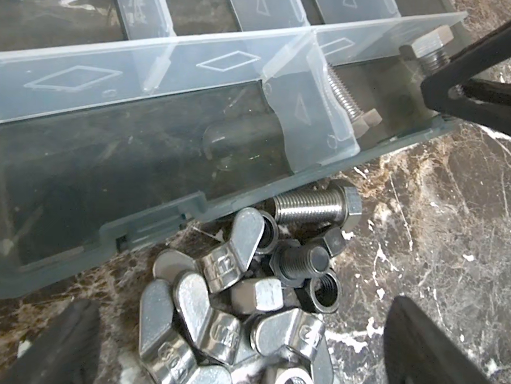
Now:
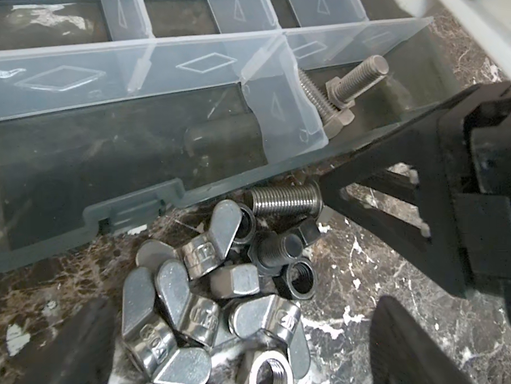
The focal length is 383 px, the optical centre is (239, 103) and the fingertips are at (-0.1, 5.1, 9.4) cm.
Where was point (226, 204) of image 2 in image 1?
[247, 212]
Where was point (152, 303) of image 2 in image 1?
[170, 319]
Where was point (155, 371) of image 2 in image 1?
out of view
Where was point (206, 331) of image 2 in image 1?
[226, 349]
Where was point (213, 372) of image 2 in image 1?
out of view
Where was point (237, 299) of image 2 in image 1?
[260, 314]
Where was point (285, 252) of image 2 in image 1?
[310, 266]
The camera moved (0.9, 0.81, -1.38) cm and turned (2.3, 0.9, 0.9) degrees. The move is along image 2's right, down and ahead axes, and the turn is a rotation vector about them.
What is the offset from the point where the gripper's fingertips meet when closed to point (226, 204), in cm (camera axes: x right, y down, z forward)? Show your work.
Same point in image 1: (247, 212)
Lens distortion: small
Without the rotation = (247, 212) rotated by (-2.3, -0.9, -0.9) degrees = (243, 229)
Disparity in y = 229 − 204 = 25 px
Pixels from centre = 229 − 103 = 126 px
Depth = (focal length × move down − pixels from centre × move ahead) ÷ disparity = (383 × 0.81 − 126 × (-1.38)) ÷ 25 = (310.23 − (-173.88)) ÷ 25 = 484.11 ÷ 25 = 19.4 cm
Right of the camera ≈ -0.7 cm
Down from the camera ≈ 4.8 cm
From the fingertips = (right, down, depth) − fingertips = (-0.7, 4.8, 19.4) − (-0.1, 5.1, 9.4) = (-0.6, -0.3, 10.0) cm
If I closed now, would that point be between the fingertips? no
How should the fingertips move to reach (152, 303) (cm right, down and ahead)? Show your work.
Same point in image 1: (170, 319)
Lens distortion: small
Without the rotation = (170, 319) rotated by (-2.3, -0.9, -0.9) degrees = (166, 342)
Disparity in y = 342 − 303 = 39 px
Pixels from centre = 342 − 103 = 239 px
Depth = (focal length × move down − pixels from centre × move ahead) ÷ disparity = (383 × 0.81 − 239 × (-1.38)) ÷ 39 = (310.23 − (-329.82)) ÷ 39 = 640.05 ÷ 39 = 16.4 cm
Right of the camera ≈ -3.7 cm
Down from the camera ≈ 8.0 cm
From the fingertips = (right, down, depth) − fingertips = (-3.7, 8.0, 16.4) − (-0.1, 5.1, 9.4) = (-3.6, 2.9, 7.0) cm
If I closed now, would that point be between the fingertips? no
